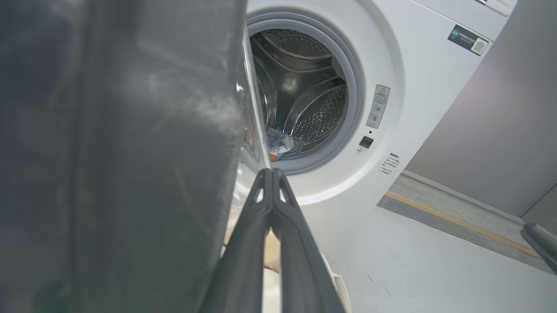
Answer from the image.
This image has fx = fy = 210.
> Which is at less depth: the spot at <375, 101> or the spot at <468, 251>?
It's the spot at <375, 101>.
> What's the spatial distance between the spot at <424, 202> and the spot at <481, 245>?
Looks like 14.6 inches.
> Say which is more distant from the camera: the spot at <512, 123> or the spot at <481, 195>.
The more distant is the spot at <481, 195>.
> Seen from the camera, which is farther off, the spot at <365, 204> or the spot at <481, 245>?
The spot at <481, 245> lies farther out.
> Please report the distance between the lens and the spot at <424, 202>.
Around 45.1 inches.
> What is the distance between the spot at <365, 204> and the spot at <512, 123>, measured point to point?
It's about 45.4 inches.
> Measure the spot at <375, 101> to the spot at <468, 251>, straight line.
Looks like 47.5 inches.
